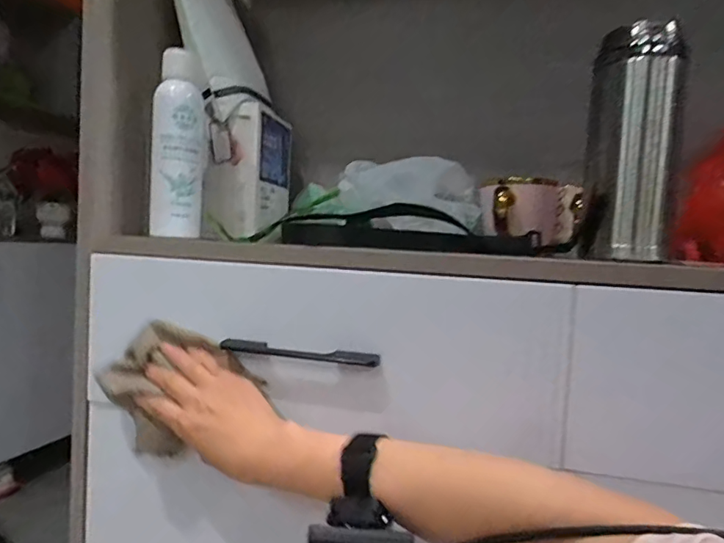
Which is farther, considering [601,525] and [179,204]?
[179,204]

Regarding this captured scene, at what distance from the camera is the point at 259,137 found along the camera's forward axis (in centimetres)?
60.9

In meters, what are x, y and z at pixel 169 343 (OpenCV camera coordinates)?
(-0.184, 0.068, 0.485)

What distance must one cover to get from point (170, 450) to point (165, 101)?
0.351 meters

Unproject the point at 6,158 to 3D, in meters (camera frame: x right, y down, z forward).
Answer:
(-1.206, -0.382, 1.725)

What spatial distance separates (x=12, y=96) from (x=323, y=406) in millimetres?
1820

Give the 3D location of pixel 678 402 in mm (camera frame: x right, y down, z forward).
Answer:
(249, 103, 396)

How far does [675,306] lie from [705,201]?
0.807ft

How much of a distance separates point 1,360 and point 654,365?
6.316ft

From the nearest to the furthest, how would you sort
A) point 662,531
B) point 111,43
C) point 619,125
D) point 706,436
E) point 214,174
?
1. point 662,531
2. point 706,436
3. point 619,125
4. point 111,43
5. point 214,174

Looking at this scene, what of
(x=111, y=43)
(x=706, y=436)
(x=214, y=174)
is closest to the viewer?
(x=706, y=436)

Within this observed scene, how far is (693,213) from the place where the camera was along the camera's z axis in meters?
0.585

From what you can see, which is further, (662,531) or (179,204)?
(179,204)

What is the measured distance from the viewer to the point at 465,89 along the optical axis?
0.630 meters

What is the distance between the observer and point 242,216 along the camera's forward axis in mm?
613

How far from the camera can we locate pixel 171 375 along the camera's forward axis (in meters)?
0.463

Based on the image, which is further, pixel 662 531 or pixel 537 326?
pixel 537 326

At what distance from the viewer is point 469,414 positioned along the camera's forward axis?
43.0 centimetres

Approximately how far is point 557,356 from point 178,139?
0.427 m

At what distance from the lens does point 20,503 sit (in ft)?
5.349

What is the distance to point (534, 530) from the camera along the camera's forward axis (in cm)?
29.8

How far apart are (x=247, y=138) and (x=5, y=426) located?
1.628 meters

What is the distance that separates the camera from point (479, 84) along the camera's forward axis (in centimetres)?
60.4
